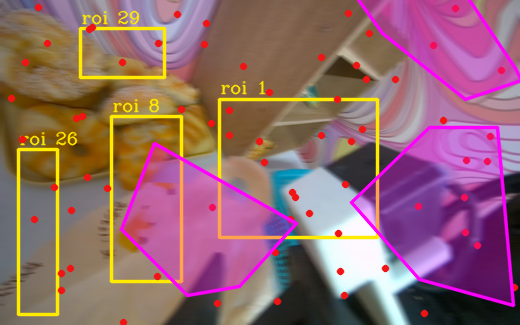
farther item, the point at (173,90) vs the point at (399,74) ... point at (399,74)
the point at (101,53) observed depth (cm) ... 29
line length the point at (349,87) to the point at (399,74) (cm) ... 13
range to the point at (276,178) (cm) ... 37
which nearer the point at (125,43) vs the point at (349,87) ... point at (125,43)
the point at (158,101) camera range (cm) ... 32
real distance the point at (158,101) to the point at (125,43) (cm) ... 15
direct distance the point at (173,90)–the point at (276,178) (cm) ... 30
